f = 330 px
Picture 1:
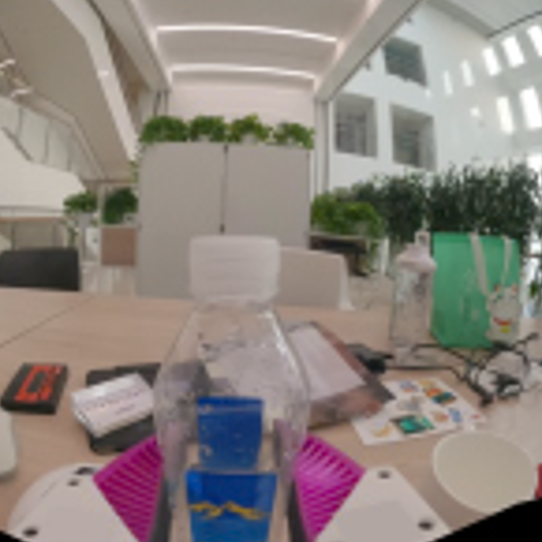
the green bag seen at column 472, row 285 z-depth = 0.63 m.
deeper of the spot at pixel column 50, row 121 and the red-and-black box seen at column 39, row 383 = The spot at pixel column 50, row 121.
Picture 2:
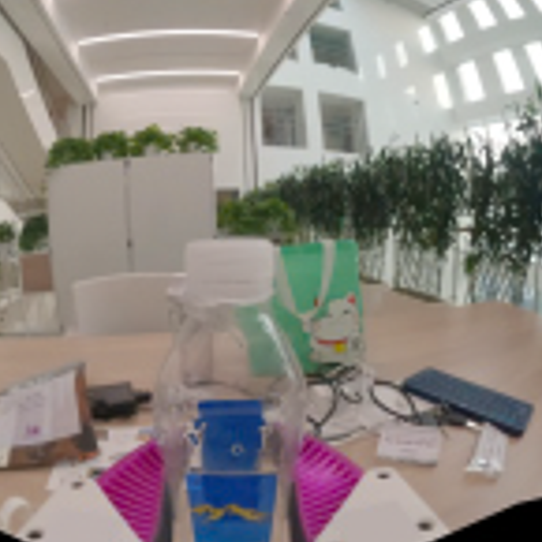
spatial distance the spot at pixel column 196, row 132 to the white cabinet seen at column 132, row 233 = 1.14 m.
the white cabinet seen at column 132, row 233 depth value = 2.67 m.
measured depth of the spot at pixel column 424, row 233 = 2.89 m.
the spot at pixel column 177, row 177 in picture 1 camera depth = 2.73 m.
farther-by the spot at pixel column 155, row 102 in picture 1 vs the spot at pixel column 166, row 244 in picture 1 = 4.50 m.
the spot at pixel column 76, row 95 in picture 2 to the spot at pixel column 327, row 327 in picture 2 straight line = 8.70 m.
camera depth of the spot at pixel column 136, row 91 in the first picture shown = 6.86 m.
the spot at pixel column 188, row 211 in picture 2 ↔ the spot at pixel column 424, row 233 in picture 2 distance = 2.20 m.
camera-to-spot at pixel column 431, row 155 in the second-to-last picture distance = 6.03 m.
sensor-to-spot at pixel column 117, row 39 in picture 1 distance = 4.92 m.
